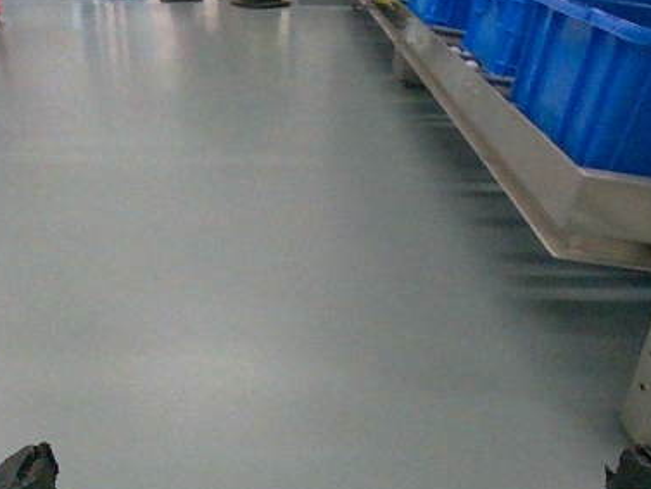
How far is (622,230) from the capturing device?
839 mm

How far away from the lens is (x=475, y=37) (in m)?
1.43

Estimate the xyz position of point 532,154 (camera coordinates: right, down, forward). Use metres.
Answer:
(0.274, -0.117, 0.962)

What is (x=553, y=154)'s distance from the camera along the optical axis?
88.9 centimetres

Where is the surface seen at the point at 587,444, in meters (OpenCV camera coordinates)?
(0.354, 0.273, 0.947)

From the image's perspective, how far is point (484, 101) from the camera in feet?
3.86

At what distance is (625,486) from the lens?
9.7cm

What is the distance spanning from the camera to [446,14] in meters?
1.64

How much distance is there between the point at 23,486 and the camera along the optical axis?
0.09 meters

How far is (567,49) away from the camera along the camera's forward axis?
3.138 feet

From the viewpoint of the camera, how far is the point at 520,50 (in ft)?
4.12

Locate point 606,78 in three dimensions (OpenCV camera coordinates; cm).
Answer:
(32.3, -18.9, 85.0)
